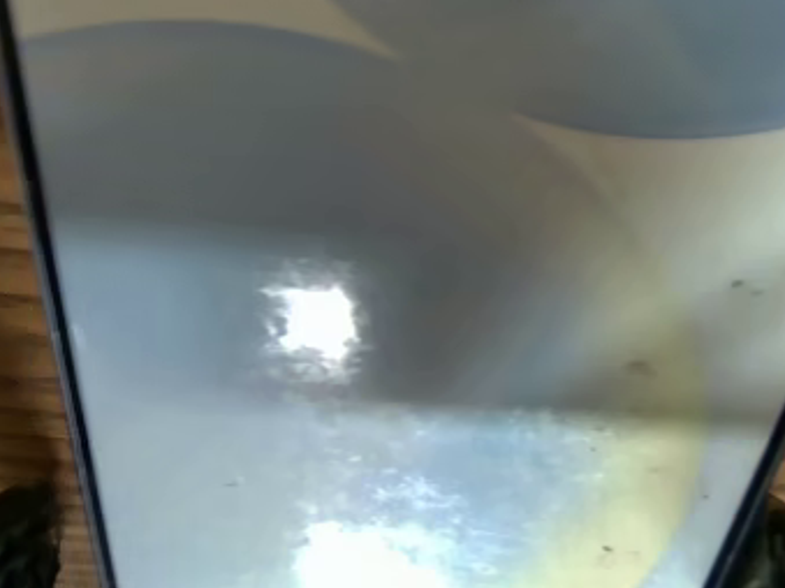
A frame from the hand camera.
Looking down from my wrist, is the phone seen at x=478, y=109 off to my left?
no
